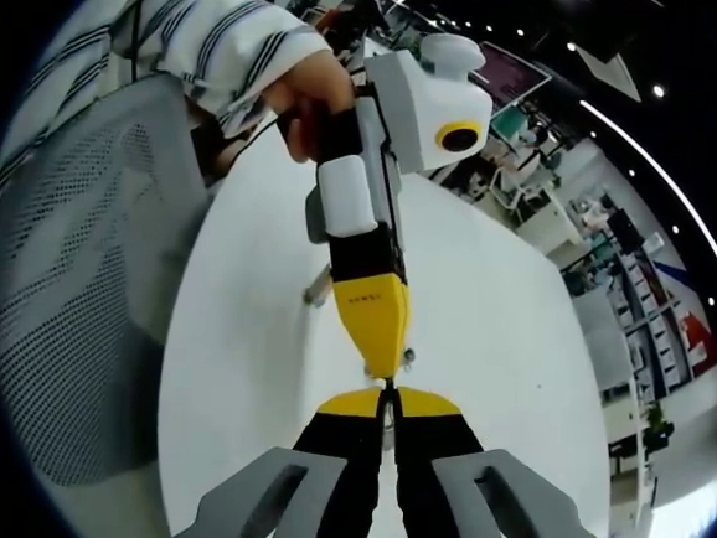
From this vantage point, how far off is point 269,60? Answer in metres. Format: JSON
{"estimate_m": 0.112}
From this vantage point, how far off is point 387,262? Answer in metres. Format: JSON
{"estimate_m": 0.103}
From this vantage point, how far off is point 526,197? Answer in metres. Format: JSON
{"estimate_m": 2.918}
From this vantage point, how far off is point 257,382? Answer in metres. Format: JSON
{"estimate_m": 0.196}
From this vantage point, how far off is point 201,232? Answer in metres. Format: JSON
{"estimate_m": 0.239}
